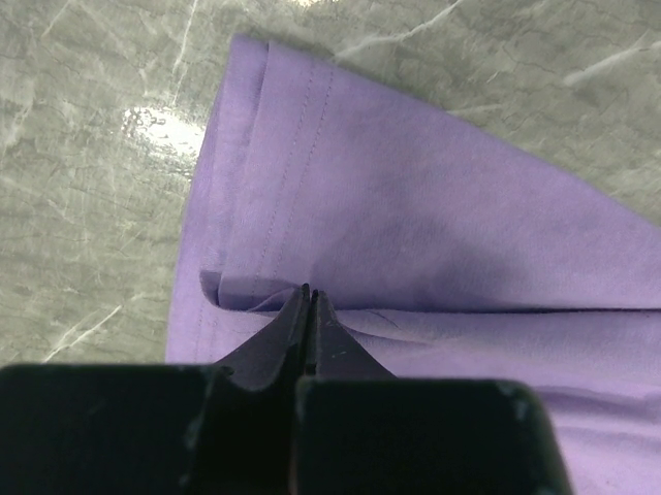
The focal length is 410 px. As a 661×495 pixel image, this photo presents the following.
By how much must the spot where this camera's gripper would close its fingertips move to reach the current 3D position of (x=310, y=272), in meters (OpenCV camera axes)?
(-0.002, -0.008, 0.015)

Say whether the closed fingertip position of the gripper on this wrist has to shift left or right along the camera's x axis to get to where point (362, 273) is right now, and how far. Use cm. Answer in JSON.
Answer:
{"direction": "right", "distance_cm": 1.9}

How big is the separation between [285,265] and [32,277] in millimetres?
108

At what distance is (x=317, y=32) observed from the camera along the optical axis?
13.0 cm

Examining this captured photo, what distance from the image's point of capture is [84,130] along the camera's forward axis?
142mm

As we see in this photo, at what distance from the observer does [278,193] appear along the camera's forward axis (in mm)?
150

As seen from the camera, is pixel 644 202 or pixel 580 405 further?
pixel 580 405

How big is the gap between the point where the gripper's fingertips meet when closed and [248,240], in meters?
0.034

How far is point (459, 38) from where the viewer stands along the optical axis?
13.1 cm

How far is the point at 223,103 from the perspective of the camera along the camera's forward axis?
136mm

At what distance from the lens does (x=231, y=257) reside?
160 millimetres

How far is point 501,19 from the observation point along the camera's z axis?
129 millimetres

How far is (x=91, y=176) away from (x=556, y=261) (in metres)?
0.184

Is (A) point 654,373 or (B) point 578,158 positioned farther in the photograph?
(A) point 654,373

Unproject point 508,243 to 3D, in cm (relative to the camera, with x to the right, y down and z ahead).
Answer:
(7.2, -0.3, 16.0)

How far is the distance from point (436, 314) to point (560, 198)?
6.7cm

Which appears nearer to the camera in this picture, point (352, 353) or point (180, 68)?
point (352, 353)

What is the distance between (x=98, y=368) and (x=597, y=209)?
7.02 inches

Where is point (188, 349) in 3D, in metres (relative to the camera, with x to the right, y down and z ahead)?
(-0.063, 0.045, 0.181)

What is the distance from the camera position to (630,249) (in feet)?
0.535

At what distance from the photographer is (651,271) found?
16.6 centimetres

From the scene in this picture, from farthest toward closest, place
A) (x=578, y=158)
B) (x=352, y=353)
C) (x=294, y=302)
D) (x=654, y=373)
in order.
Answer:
(x=654, y=373), (x=578, y=158), (x=294, y=302), (x=352, y=353)

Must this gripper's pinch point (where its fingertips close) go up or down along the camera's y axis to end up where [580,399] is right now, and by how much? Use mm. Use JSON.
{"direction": "down", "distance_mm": 58}

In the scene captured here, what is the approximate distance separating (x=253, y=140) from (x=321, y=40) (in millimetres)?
40

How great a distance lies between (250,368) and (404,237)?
0.322 ft

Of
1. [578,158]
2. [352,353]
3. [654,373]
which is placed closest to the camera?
[352,353]

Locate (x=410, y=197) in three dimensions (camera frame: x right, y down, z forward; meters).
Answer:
(0.031, -0.020, 0.153)
